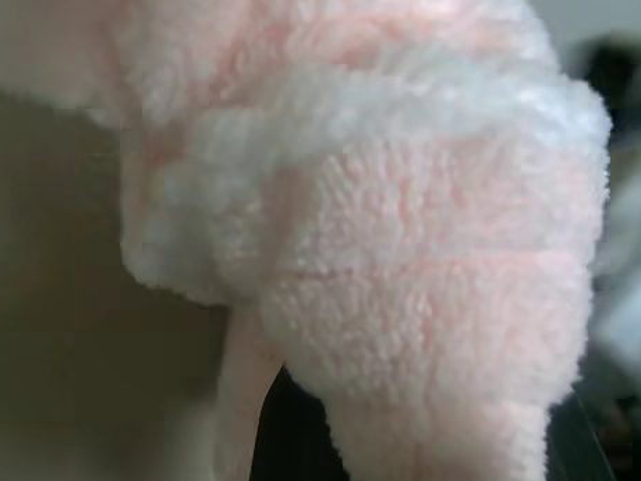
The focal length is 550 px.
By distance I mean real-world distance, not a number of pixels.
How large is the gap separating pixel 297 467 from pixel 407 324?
0.063 ft

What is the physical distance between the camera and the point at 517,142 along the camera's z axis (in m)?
0.055

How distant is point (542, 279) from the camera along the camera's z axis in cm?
5.5

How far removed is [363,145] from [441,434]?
2.9cm

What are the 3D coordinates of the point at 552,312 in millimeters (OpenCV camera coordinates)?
(24, 7, 55)

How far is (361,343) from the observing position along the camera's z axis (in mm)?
56

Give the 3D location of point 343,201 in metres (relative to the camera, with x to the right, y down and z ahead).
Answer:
(0.002, -0.004, 0.054)

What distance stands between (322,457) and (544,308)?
0.028m

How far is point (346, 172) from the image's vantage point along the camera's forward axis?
2.15 inches

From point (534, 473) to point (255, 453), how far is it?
0.095 feet

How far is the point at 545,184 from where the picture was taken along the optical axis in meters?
0.055

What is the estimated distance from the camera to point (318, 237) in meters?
0.056

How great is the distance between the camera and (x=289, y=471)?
0.190 ft

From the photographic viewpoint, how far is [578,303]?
58 millimetres

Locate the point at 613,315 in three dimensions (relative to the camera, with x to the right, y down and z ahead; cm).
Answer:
(13.8, 3.6, 25.5)

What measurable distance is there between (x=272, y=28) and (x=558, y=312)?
0.047 metres

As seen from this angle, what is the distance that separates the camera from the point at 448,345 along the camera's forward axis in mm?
53
